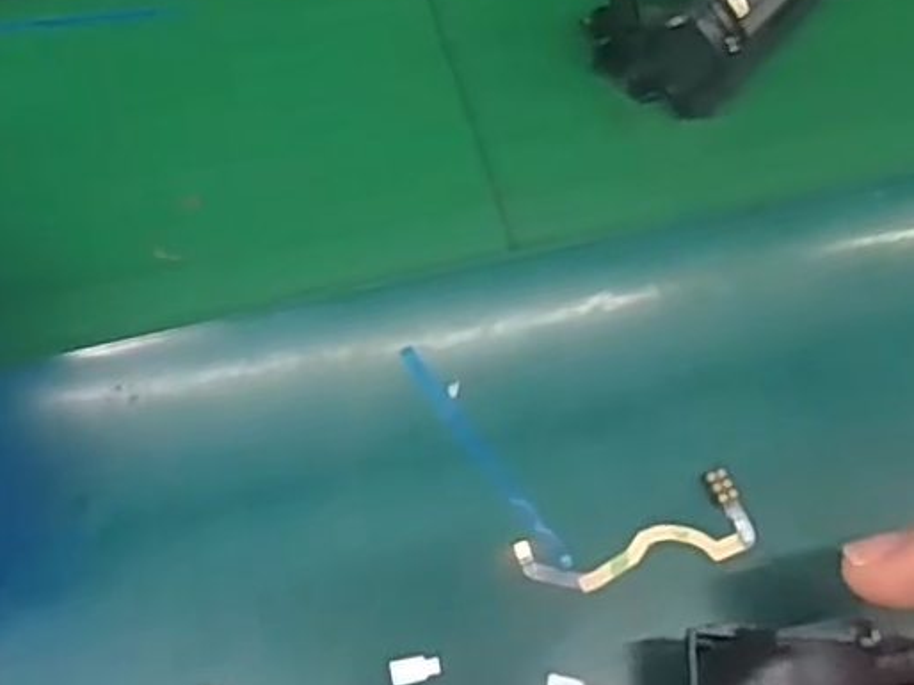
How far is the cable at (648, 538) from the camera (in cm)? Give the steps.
Endpoints: (524, 577), (741, 498)
Actual size ≈ 5.2 cm
Size in pixels = √((741 - 524)² + (577 - 498)²) = 231 px
Focal length ≈ 1060 px
Depth = focal length × actual size / size in pixels = 1060 × 5.2 / 231 = 23.9 cm
